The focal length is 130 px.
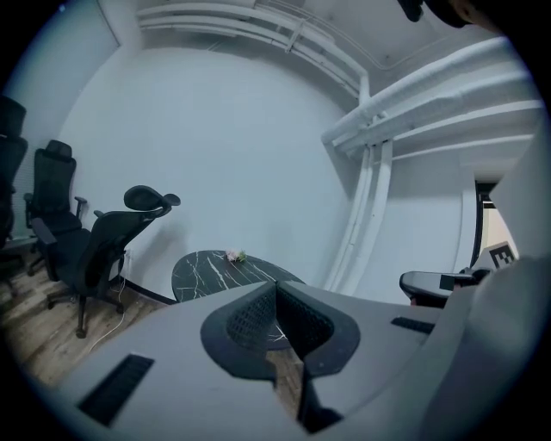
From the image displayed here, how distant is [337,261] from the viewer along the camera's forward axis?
39.03 inches

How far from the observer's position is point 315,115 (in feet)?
3.847

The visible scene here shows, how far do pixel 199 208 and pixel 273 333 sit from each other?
955mm

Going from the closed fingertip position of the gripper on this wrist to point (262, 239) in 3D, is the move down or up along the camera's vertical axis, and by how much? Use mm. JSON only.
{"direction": "down", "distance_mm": 113}

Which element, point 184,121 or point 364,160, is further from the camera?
point 364,160

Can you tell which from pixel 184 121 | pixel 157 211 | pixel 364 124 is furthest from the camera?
pixel 364 124

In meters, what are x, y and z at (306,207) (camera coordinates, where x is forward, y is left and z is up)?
(1.208, -0.295, 0.119)

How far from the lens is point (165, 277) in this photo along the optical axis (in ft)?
2.897

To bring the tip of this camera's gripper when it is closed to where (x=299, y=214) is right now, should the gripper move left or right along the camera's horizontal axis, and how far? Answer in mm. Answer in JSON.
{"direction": "right", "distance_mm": 217}

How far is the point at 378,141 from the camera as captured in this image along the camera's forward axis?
872 millimetres

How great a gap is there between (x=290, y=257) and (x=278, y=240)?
8.26 inches

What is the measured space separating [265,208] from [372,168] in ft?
3.308

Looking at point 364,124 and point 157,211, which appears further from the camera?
point 364,124

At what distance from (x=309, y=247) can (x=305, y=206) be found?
413mm

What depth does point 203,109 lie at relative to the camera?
0.854 meters

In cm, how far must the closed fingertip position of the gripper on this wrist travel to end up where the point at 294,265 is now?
119.8

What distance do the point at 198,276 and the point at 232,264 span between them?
279 millimetres

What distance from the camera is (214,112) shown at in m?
0.887

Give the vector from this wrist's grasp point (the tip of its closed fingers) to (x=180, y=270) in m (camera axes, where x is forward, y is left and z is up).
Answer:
(0.388, 0.440, -0.177)

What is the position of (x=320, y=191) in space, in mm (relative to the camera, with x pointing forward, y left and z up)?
(1245, -457, 281)

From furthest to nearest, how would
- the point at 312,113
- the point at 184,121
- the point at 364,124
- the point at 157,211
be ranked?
the point at 312,113
the point at 364,124
the point at 184,121
the point at 157,211

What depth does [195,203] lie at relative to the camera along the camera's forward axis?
92.7cm

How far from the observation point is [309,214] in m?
1.225

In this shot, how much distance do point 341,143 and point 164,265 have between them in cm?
208.5

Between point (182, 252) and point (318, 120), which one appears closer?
point (182, 252)

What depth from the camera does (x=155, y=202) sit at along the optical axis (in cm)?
47.5

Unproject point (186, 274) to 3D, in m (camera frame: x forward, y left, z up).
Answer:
(0.490, 0.393, -0.244)
